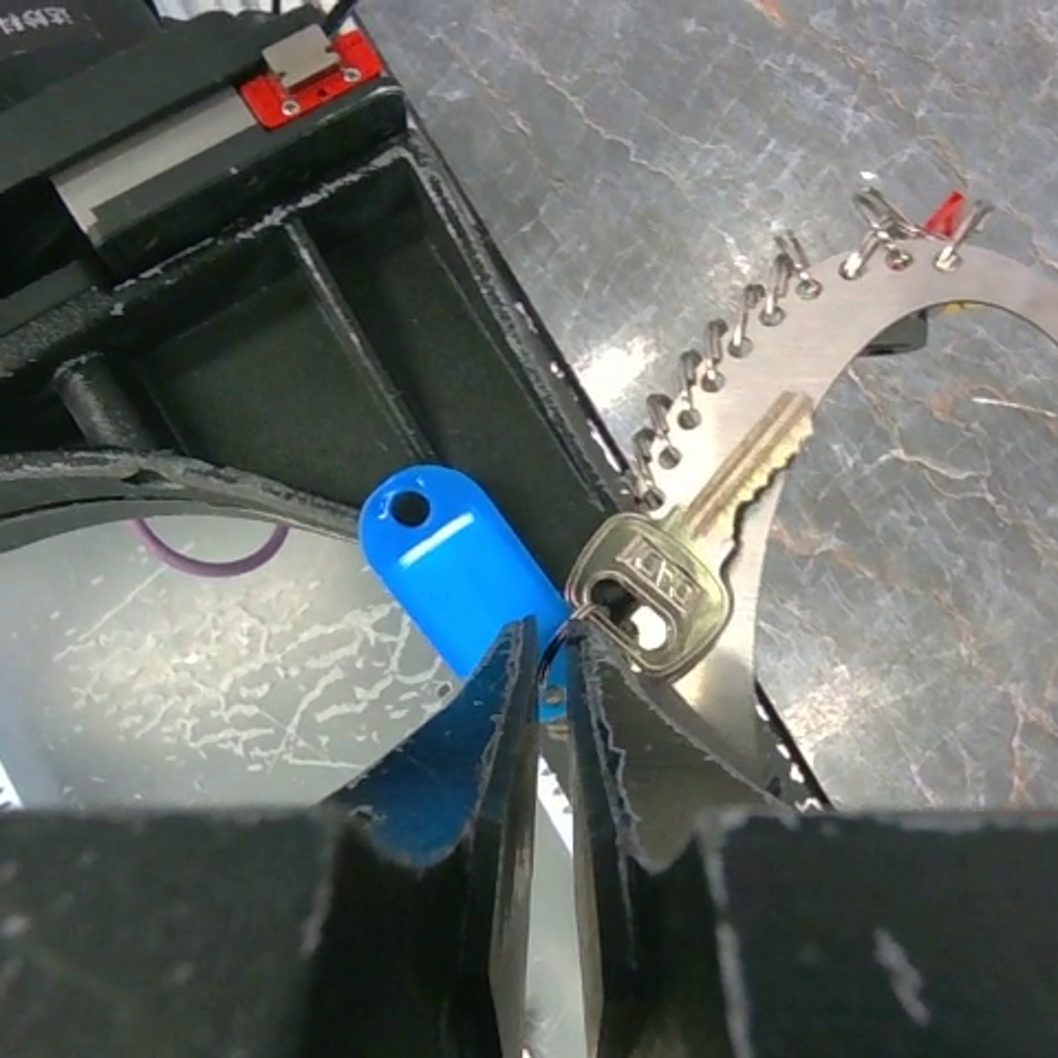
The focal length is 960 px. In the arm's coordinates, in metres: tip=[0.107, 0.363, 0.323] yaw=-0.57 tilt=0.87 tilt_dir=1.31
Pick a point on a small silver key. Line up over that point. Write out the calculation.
Small silver key: at (646, 571)
Spot straight below the gripper: (783, 520)
Offset right in the image: about 0.012 m, ignoring height (the point only appears left of the landing spot because of the viewpoint)
Offset up in the image: about 0.010 m, ignoring height (the point only appears below the landing spot because of the viewpoint)
Image right, in the arm's axes = (cos(yaw), sin(yaw)) = (cos(-0.57), sin(-0.57)) = (0.842, -0.540)
Image up, in the arm's axes = (-sin(yaw), cos(yaw)) = (0.540, 0.842)
Move = offset right * image right + offset up * image up = 0.012 * (0.842, -0.540) + 0.010 * (0.540, 0.842) = (0.016, 0.002) m
New position = tip + move = (0.107, 0.363) + (0.016, 0.002) = (0.123, 0.365) m
Distance to move = sqrt(0.016^2 + 0.002^2) = 0.016 m
Lined up before the move (within 0.02 m)? 0.016 < 0.02, so yes
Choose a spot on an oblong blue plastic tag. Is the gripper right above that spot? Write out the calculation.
Oblong blue plastic tag: at (452, 563)
Spot straight below the gripper: (783, 520)
Offset right in the image: about -0.015 m
Offset up in the image: about 0.012 m, ignoring height (the point only appears below the landing spot because of the viewpoint)
Image right, in the arm's axes = (cos(yaw), sin(yaw)) = (cos(-0.57), sin(-0.57)) = (0.842, -0.540)
Image up, in the arm's axes = (-sin(yaw), cos(yaw)) = (0.540, 0.842)
Move = offset right * image right + offset up * image up = -0.015 * (0.842, -0.540) + 0.012 * (0.540, 0.842) = (-0.006, 0.018) m
New position = tip + move = (0.107, 0.363) + (-0.006, 0.018) = (0.101, 0.381) m
Distance to move = sqrt((-0.006)^2 + 0.018^2) = 0.019 m
Lined up (within 0.02 m)? 0.019 < 0.02, so yes
